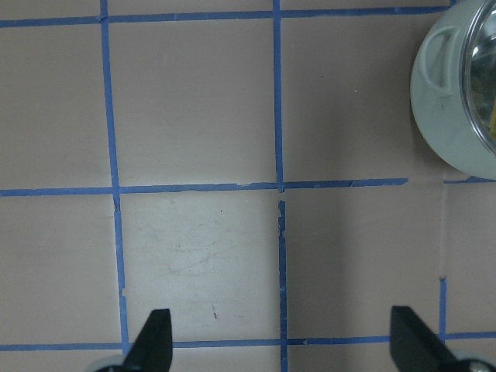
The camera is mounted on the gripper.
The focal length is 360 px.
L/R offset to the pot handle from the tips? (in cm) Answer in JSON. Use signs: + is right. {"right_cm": 19.9}
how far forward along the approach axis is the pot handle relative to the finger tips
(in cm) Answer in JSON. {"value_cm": 25.7}
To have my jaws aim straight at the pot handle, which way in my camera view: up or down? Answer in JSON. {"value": "up"}
